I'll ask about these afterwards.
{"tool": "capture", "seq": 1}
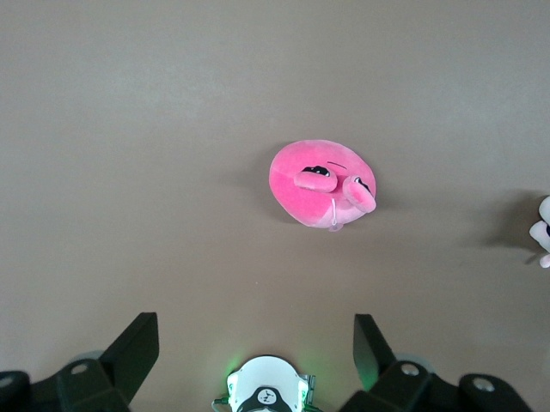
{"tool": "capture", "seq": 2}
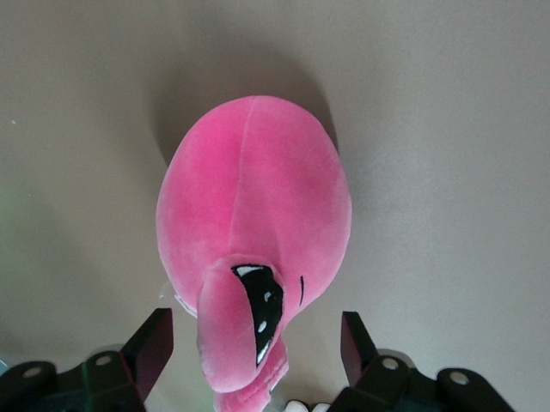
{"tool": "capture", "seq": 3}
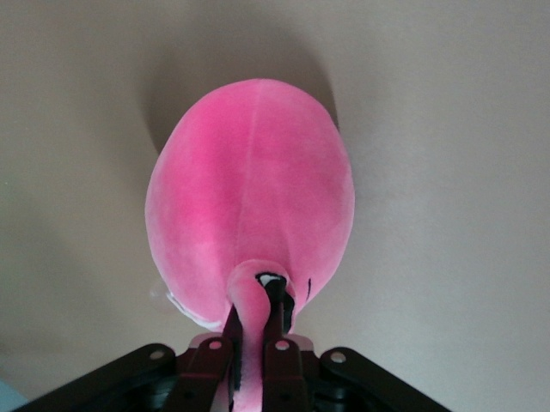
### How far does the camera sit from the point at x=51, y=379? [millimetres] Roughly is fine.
635

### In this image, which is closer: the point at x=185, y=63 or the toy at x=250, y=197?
toy at x=250, y=197

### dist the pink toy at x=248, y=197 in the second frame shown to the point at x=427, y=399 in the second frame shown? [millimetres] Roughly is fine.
120

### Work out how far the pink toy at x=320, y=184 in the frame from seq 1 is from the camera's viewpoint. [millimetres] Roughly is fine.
468

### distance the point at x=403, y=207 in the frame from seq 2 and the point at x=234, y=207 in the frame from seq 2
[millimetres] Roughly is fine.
179

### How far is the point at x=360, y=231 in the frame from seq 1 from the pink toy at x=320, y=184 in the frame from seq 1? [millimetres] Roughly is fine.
240

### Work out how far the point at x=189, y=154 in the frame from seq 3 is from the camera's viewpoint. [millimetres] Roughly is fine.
171

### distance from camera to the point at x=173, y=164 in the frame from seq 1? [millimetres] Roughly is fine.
658

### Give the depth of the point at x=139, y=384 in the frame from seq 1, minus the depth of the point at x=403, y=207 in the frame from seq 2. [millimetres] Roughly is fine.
-167

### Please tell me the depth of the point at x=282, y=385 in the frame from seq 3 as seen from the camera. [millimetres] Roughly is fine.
91

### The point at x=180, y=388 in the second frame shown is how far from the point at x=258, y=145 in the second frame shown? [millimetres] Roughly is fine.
566

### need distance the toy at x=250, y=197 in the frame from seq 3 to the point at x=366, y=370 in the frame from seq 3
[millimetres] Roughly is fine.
90

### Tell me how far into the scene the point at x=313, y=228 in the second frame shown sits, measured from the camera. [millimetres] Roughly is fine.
192

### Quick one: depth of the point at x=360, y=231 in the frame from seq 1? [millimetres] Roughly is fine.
669

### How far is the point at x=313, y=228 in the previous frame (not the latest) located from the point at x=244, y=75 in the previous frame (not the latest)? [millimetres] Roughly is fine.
134

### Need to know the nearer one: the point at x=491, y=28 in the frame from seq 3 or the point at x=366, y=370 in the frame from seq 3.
point at x=366, y=370 in the frame from seq 3

